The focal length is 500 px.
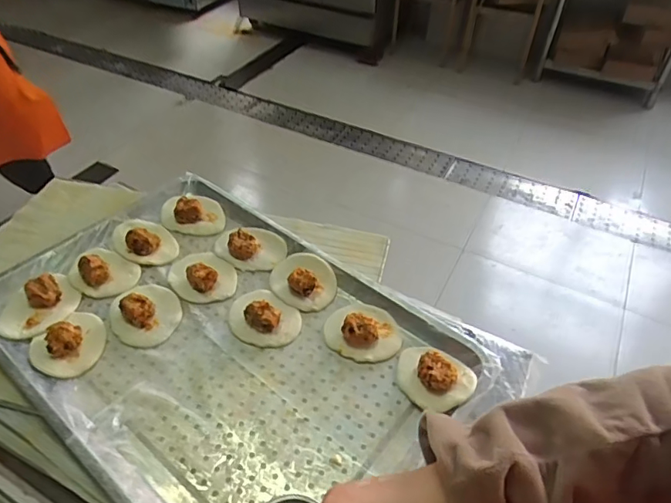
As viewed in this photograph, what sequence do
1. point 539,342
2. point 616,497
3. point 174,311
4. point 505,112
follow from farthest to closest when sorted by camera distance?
1. point 505,112
2. point 539,342
3. point 174,311
4. point 616,497

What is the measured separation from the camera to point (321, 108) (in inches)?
105.08

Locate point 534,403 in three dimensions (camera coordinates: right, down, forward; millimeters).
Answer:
(136, 104, 343)

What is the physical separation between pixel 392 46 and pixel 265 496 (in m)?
2.082

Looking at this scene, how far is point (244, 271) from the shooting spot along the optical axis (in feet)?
2.313

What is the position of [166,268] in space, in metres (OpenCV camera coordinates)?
(-0.237, 0.024, 0.697)

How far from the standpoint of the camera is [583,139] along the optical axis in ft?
7.516

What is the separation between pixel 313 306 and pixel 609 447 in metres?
0.413

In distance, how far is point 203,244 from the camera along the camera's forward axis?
735 mm

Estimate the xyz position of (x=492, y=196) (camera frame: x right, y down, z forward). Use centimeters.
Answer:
(67.6, -23.8, 214.3)

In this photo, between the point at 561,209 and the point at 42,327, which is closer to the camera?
the point at 42,327

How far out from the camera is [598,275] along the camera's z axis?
182.2 centimetres

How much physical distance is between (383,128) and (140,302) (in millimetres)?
2193

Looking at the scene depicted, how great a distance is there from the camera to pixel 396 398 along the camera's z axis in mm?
581

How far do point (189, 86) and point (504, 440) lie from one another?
7.200 feet

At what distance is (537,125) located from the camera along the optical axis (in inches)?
90.44

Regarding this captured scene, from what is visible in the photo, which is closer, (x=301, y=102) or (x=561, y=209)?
(x=561, y=209)

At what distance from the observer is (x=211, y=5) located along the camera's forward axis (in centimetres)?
233.1

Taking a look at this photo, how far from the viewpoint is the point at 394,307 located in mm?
663

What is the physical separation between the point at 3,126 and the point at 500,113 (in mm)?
2067

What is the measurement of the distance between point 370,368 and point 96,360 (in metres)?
0.329

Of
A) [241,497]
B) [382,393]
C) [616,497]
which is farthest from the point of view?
[382,393]

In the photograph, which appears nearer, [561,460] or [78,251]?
[561,460]
